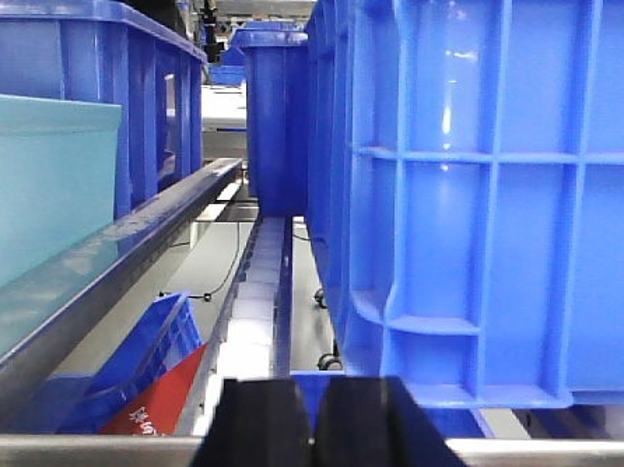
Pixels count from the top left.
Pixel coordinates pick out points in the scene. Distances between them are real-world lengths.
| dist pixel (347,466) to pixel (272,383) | 2.0 cm |
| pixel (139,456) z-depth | 18.5 cm |
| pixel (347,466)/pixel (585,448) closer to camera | pixel (347,466) |
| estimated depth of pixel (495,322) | 24.5 cm |
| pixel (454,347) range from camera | 24.7 cm |
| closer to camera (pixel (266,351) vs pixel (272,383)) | pixel (272,383) |
